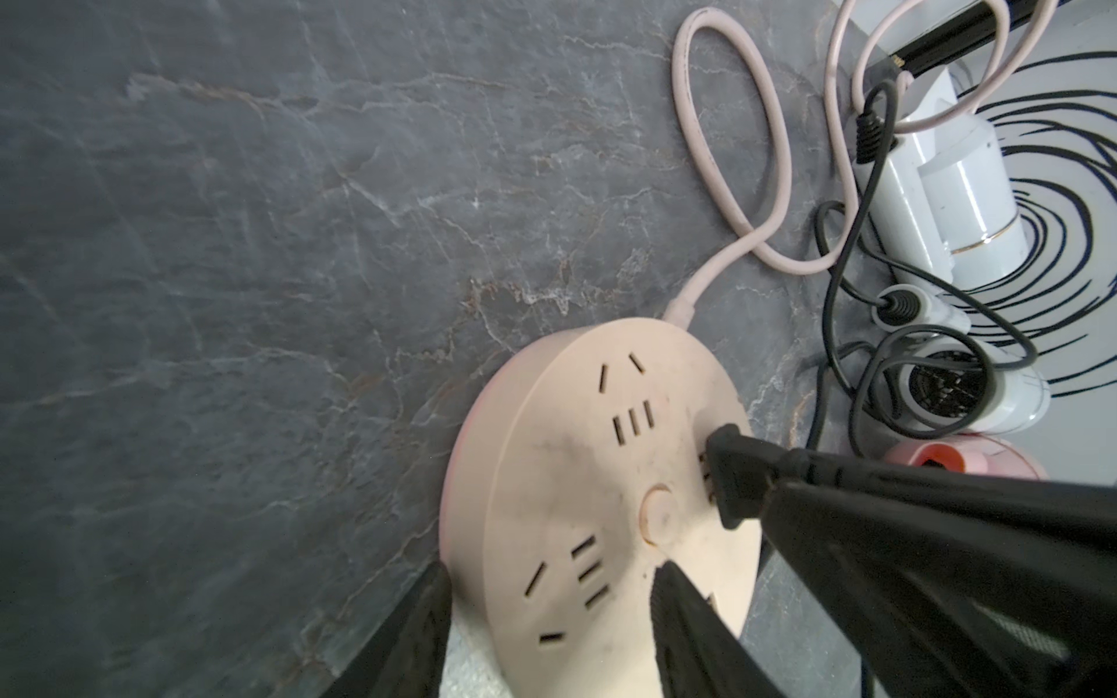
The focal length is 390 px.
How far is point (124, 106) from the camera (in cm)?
7.9
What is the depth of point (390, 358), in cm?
10.3
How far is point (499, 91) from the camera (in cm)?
12.9
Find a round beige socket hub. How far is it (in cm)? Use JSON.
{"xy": [576, 492], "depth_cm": 9.6}
